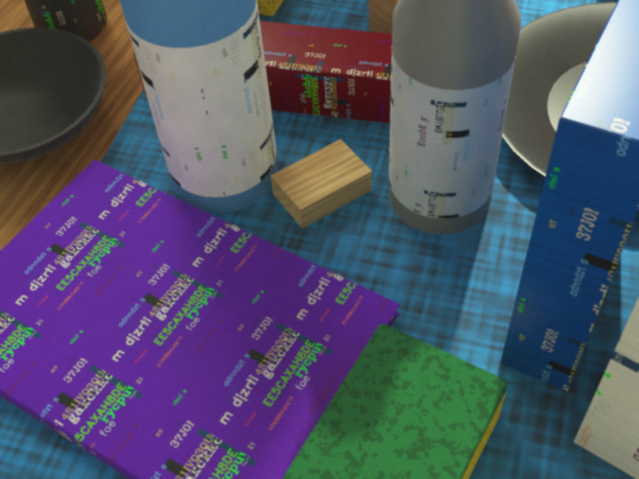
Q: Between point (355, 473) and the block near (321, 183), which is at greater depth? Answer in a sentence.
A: From the camera's viewpoint, the farther of point (355, 473) and the block near (321, 183) is the block near (321, 183).
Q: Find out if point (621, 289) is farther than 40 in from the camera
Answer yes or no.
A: No
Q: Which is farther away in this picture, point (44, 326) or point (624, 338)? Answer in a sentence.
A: Of point (44, 326) and point (624, 338), the one with the larger depth is point (44, 326).
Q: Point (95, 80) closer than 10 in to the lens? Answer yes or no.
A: No
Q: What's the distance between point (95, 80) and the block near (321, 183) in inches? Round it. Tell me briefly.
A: Straight-line distance, point (95, 80) to the block near (321, 183): 7 in.
